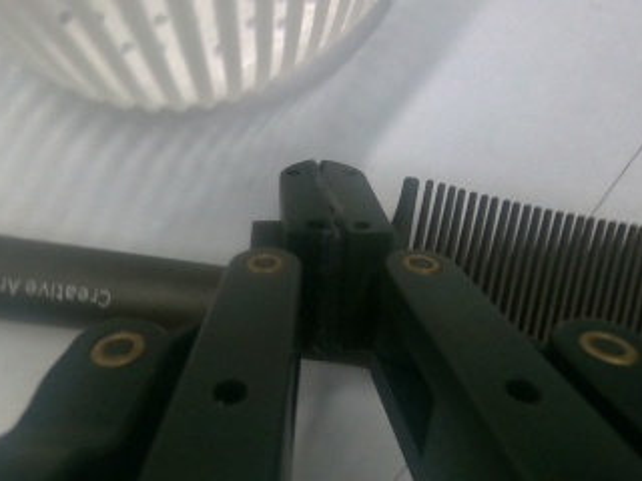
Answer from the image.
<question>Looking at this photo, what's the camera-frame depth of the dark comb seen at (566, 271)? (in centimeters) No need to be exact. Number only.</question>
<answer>11</answer>
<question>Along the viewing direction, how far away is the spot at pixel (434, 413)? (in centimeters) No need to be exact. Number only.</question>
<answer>6</answer>
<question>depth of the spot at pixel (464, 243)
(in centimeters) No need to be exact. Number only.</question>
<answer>11</answer>
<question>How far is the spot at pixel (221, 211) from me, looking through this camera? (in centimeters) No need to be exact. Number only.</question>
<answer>11</answer>
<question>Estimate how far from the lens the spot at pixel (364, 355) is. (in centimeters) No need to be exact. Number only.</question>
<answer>9</answer>
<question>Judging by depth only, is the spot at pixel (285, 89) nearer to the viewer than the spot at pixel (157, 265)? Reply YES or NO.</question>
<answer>NO.</answer>
